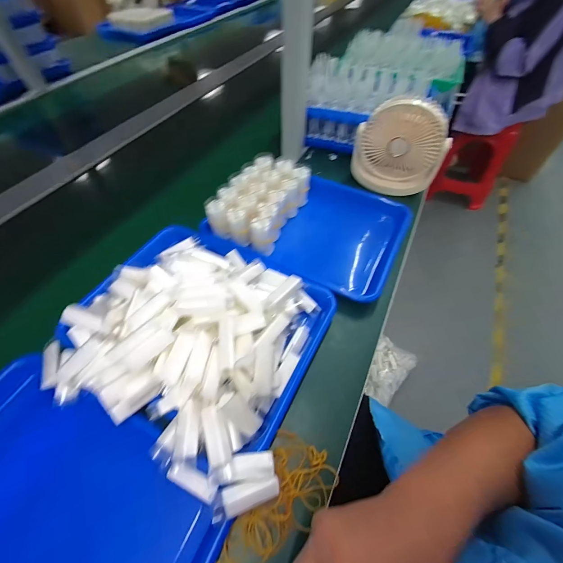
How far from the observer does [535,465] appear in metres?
0.221

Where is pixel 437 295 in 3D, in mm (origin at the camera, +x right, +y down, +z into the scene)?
(878, 77, 1549)

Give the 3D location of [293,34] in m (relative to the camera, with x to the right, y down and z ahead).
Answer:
(0.021, -0.432, 0.482)

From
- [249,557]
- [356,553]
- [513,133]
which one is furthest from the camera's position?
[513,133]

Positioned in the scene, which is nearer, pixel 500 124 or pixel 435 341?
pixel 500 124

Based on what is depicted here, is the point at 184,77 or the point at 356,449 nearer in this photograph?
the point at 356,449

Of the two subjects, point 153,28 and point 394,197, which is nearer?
point 394,197

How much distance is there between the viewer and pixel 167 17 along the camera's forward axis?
1260mm

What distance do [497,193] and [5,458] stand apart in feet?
7.906

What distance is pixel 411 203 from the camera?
1.933 feet

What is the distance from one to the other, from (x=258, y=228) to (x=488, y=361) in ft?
5.003

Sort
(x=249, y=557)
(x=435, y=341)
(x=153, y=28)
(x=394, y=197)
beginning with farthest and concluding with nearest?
(x=435, y=341) > (x=153, y=28) > (x=394, y=197) > (x=249, y=557)

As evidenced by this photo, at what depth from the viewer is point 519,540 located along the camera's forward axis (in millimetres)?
198

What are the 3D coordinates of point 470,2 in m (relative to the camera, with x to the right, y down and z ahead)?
(0.801, -1.181, 1.167)

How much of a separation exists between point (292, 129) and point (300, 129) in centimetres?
1.6

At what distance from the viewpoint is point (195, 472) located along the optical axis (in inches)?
10.94

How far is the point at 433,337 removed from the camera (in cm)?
164.6

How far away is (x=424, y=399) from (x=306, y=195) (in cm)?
174.9

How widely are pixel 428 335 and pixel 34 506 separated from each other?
1790mm

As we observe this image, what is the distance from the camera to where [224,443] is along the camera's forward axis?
0.275 meters

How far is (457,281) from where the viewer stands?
140.3 cm

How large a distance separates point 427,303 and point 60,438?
5.594ft

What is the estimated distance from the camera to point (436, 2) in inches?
49.66
